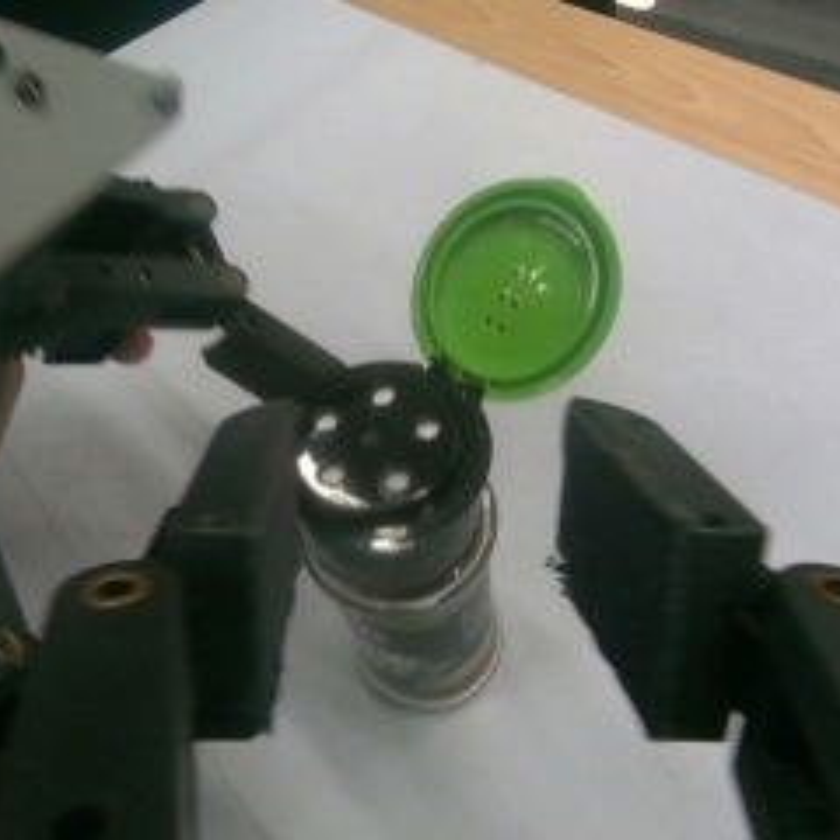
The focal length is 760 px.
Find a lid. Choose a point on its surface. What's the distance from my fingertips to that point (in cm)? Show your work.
Where the fingertips would meet: at (422, 463), depth: about 11.2 cm
Lid: at (516, 295), depth: about 14.0 cm
Ahead = object depth - fingertip depth = 14.0 - 11.2 = 2.8 cm
Right of the fingertips: about 1.9 cm
Down from the fingertips: about -2.9 cm
Straight-line distance = sqrt(ahead^2 + right^2 + down^2) = sqrt(2.8^2 + 1.9^2 + (-2.9)^2) = 4.5 cm
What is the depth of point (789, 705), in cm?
6.3
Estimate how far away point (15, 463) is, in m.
0.284
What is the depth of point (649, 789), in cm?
18.8
